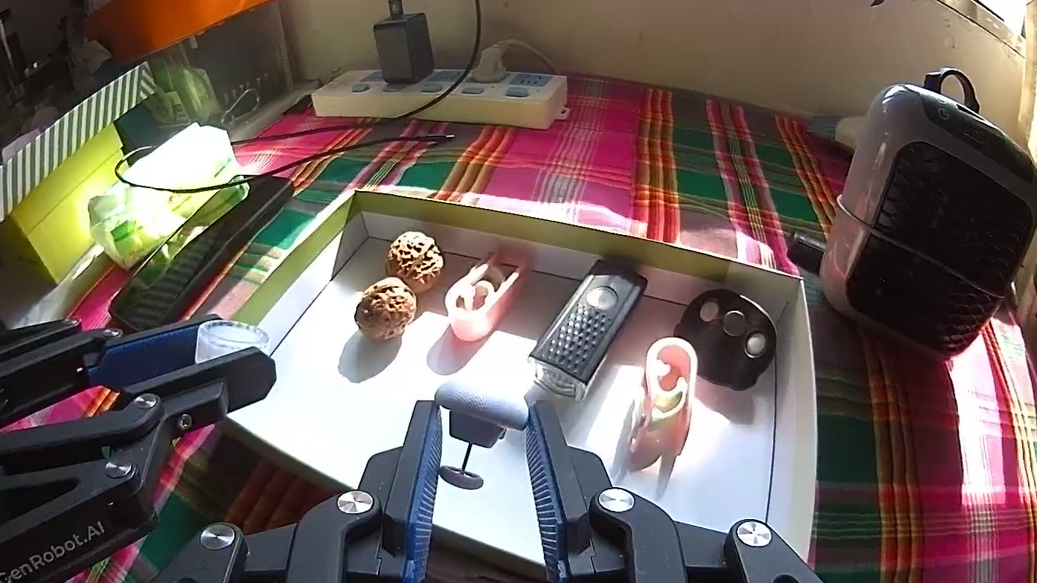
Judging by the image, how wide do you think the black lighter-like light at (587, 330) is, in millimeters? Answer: 25 millimeters
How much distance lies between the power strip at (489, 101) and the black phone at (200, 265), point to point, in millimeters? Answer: 261 millimeters
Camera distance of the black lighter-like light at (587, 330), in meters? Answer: 0.182 meters
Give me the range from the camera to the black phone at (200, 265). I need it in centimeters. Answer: 26.5 centimeters
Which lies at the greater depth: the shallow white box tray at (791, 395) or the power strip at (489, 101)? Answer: The power strip
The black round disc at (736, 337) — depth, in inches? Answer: 6.9 inches
